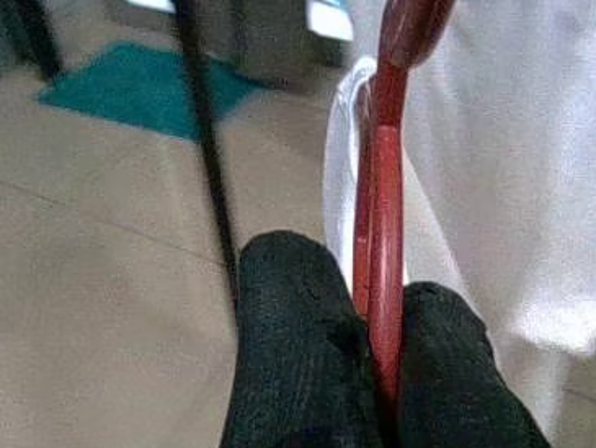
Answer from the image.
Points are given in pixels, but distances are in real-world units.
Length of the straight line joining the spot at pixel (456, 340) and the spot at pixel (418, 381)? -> 0.9 cm
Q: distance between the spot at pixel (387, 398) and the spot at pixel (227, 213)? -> 55.2 cm
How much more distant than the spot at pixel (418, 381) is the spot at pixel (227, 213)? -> 54.8 cm
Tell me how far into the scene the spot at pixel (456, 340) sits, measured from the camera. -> 7.4 cm
